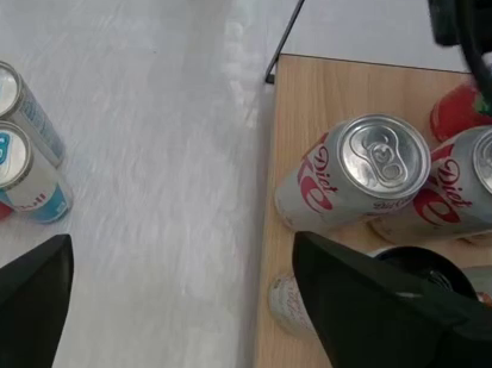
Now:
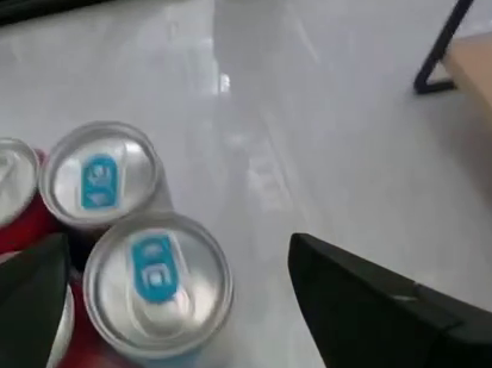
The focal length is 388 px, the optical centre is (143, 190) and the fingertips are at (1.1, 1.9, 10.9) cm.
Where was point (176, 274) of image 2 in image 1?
[5, 154]
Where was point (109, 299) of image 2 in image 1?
out of view
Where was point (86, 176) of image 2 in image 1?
out of view
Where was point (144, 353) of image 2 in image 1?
out of view
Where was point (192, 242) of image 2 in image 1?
[19, 140]
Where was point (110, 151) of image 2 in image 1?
out of view
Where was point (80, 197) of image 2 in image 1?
out of view
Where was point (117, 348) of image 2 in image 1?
out of view
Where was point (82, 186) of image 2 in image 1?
out of view
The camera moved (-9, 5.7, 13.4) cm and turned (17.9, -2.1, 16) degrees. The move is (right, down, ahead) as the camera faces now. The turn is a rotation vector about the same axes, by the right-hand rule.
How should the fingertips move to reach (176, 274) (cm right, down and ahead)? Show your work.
In image 1: (5, 154)
Lens distortion: small
With the camera's turn undone = (5, 154) rotated by (-17.9, 2.1, -16) degrees = (29, 314)
Disparity in x = 29 − 176 = -147 px
Pixels from centre = 29 − 143 = -114 px
Depth = (focal length × move right − pixels from centre × move ahead) ÷ disparity = (388 × (-9) − (-114) × 13.4) ÷ (-147) = (-3492 − (-1527.6)) ÷ (-147) = -1964.4 ÷ (-147) = 13.4 cm
Right of the camera = (x − centre x) × depth ÷ focal length = (176 − 143) × 13.4 ÷ 388 = 1.1 cm
Down from the camera = (y − centre y) × depth ÷ focal length = (274 − 190) × 13.4 ÷ 388 = 2.9 cm
From the fingertips = (right, down, depth) − fingertips = (1.1, 2.9, 13.4) − (1.1, 1.9, 10.9) = (0.0, 1.0, 2.5) cm
If I closed now, would that point be between the fingertips? no
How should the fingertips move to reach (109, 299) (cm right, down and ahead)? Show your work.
In image 1: out of view, so can't triangulate
Estimated depth ≈ 13.4 cm
Right of the camera = (x − centre x) × depth ÷ focal length = (109 − 143) × 13.4 ÷ 388 = -1.2 cm
Down from the camera = (y − centre y) × depth ÷ focal length = (299 − 190) × 13.4 ÷ 388 = 3.8 cm
From the fingertips = (right, down, depth) − fingertips = (-1.2, 3.8, 13.4) − (1.1, 1.9, 10.9) = (-2.3, 1.9, 2.5) cm
If I closed now, would that point be between the fingertips? no
